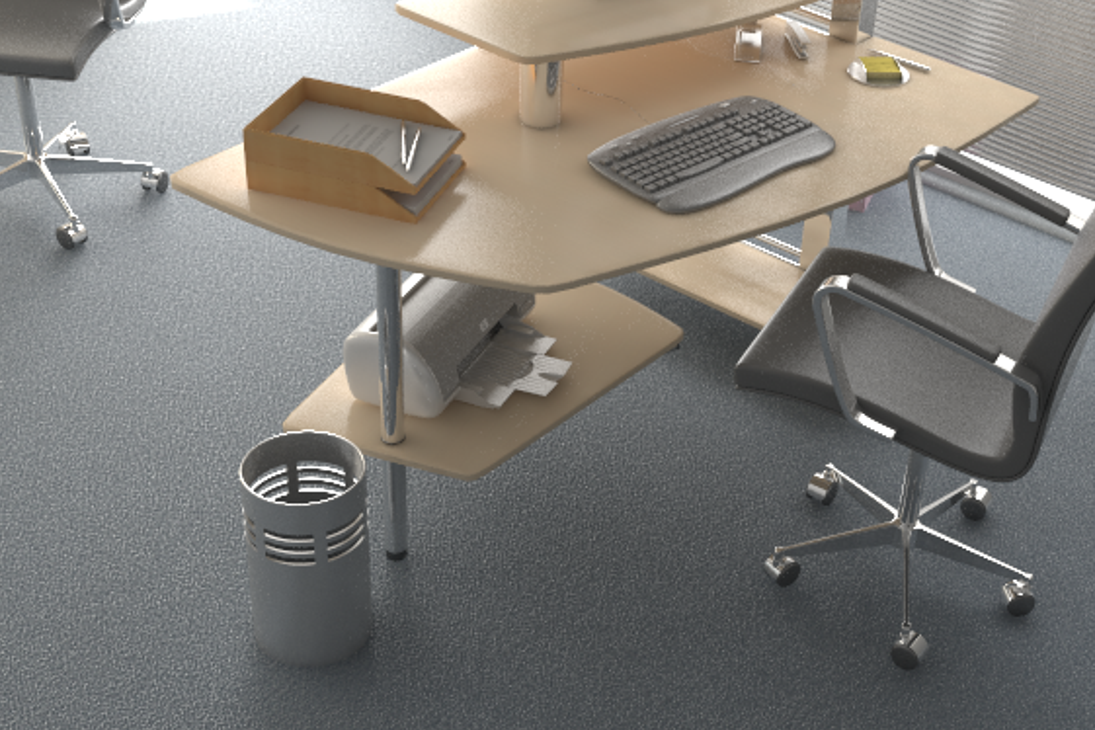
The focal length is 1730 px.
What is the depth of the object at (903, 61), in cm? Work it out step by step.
Opposite edges: (870, 52), (931, 72)
Physical span ≈ 13.5 cm
Span in pixels = sqrt((931 - 870)^2 + (72 - 52)^2) = 64 px
Depth = focal length * physical span / span in pixels = 1730 * 13.5 / 64 = 364.9 cm
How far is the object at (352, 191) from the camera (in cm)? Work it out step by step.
Opposite edges: (247, 183), (457, 173)
Physical span ≈ 36.9 cm
Span in pixels = sqrt((457 - 247)^2 + (183 - 173)^2) = 210 px
Depth = focal length * physical span / span in pixels = 1730 * 36.9 / 210 = 304.0 cm
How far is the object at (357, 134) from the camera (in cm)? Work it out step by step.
Opposite edges: (255, 117), (447, 155)
Physical span ≈ 33.9 cm
Span in pixels = sqrt((447 - 255)^2 + (155 - 117)^2) = 196 px
Depth = focal length * physical span / span in pixels = 1730 * 33.9 / 196 = 299.2 cm
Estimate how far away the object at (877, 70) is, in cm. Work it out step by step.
Opposite edges: (847, 71), (907, 71)
Physical span ≈ 12.6 cm
Span in pixels = 907 - 847 = 60 px
Depth = focal length * physical span / span in pixels = 1730 * 12.6 / 60 = 363.3 cm
